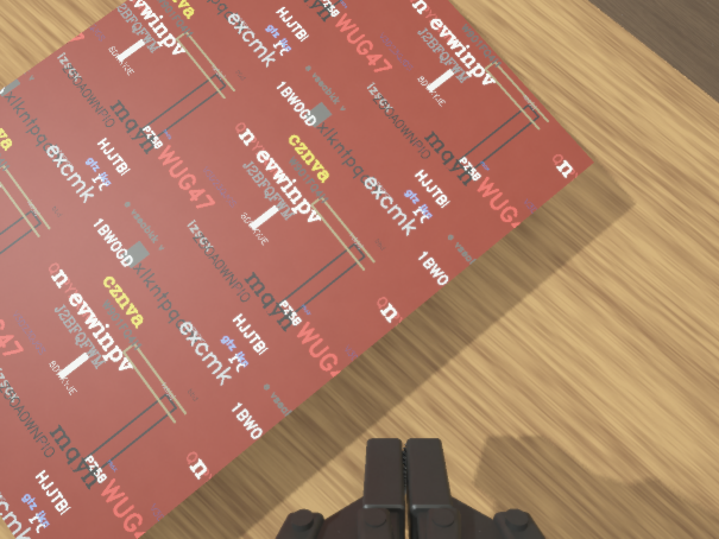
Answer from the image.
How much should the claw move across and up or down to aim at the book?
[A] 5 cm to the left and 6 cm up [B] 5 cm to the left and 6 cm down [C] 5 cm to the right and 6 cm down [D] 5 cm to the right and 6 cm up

A

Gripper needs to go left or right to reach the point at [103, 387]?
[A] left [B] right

A

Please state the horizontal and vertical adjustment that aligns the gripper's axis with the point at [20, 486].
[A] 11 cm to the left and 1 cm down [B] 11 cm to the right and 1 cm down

A

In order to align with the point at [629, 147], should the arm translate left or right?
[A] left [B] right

B

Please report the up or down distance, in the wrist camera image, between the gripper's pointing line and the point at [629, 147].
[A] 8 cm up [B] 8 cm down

A

